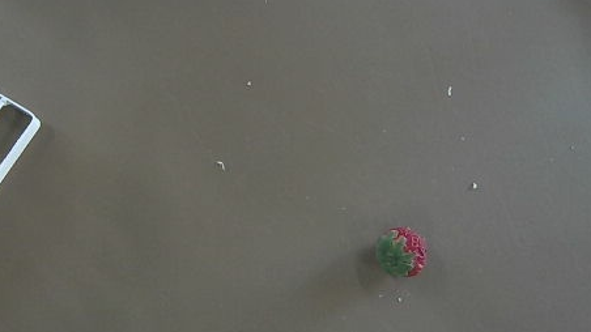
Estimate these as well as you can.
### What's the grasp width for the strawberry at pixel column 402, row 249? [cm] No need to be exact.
Close to 3 centimetres.

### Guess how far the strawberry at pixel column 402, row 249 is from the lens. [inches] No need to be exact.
I'd say 15 inches.

